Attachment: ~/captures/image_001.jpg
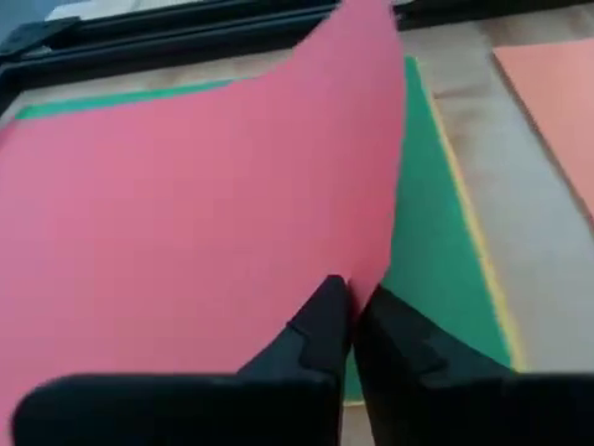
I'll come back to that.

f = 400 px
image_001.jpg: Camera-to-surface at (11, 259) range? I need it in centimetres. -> 21.9 centimeters.
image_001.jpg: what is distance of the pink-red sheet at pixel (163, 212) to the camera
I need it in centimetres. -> Around 22.1 centimeters.
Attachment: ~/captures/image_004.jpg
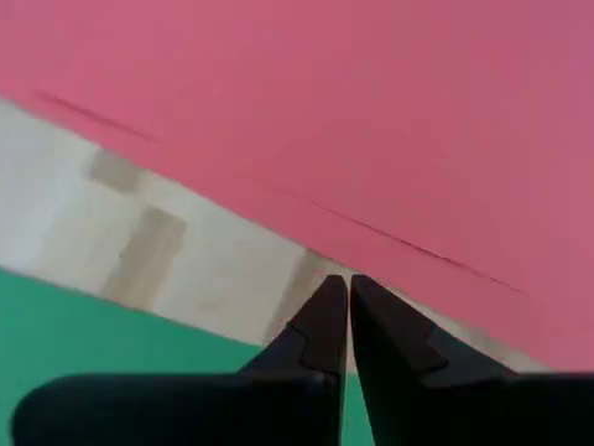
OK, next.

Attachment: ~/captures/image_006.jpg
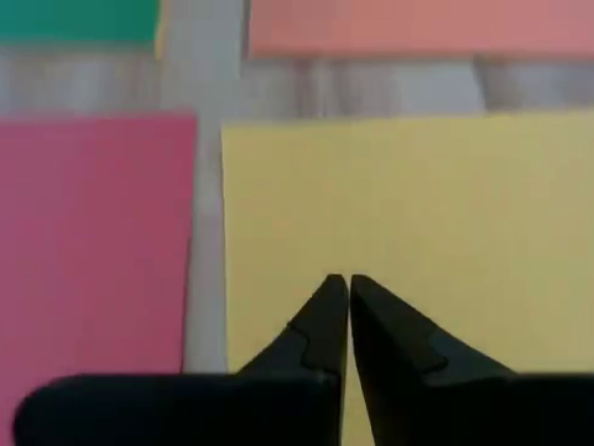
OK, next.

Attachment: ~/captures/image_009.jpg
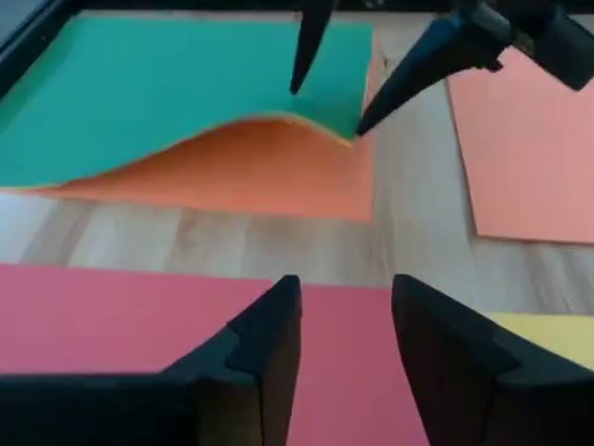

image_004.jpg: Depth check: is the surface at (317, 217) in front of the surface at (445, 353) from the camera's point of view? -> No
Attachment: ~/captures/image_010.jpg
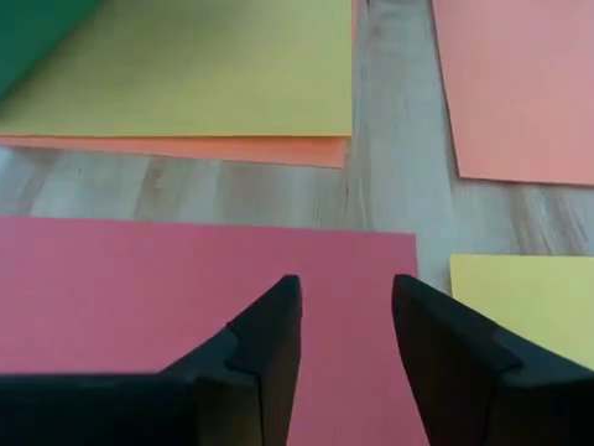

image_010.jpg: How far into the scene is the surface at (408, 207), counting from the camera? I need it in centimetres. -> 21.5 centimeters or so.
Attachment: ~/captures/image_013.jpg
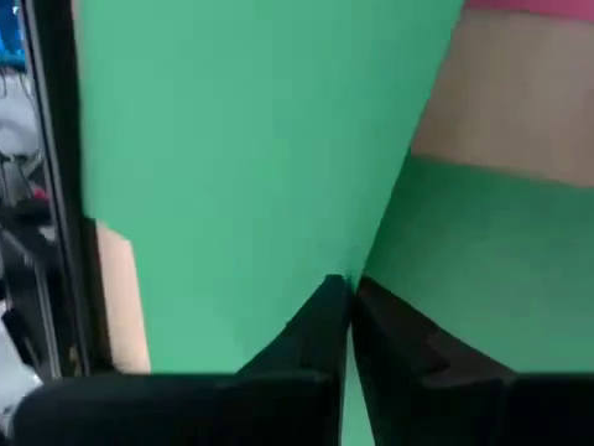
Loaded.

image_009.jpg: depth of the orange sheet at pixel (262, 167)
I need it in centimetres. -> Around 27.7 centimeters.
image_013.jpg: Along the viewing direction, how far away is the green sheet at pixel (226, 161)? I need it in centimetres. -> 18.8 centimeters, roughly.
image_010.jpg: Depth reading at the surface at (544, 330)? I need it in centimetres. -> It's 17.4 centimeters away.
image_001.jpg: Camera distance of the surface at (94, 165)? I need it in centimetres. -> Depth: 26.0 centimeters.
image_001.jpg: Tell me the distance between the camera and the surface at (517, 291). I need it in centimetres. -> The depth is 16.1 centimeters.
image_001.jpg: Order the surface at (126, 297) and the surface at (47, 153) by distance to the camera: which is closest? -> It's the surface at (126, 297).
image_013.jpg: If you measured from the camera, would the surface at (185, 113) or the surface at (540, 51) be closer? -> The surface at (540, 51) is closest.
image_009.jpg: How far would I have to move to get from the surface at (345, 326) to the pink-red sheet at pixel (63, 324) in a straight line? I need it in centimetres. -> approx 14.8 centimeters
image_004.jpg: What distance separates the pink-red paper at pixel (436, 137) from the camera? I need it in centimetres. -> Around 15.5 centimeters.
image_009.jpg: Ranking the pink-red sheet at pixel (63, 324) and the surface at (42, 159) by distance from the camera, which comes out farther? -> The farther one is the surface at (42, 159).
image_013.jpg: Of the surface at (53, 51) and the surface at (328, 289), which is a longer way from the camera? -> The farther one is the surface at (53, 51).
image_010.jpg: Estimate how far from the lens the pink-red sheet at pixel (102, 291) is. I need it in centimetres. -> I'd say 19.8 centimeters.
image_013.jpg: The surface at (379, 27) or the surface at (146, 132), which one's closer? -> That would be the surface at (379, 27).
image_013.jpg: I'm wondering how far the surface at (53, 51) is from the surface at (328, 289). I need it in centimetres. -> Close to 23.2 centimeters.
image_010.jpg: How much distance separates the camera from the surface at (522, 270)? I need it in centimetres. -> I'd estimate 19.0 centimeters.
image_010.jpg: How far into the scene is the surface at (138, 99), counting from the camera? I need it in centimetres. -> Depth: 27.2 centimeters.
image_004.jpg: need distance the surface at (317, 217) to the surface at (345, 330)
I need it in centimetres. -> approx 8.3 centimeters
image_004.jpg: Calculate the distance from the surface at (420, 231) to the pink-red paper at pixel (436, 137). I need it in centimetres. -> Roughly 3.8 centimeters.
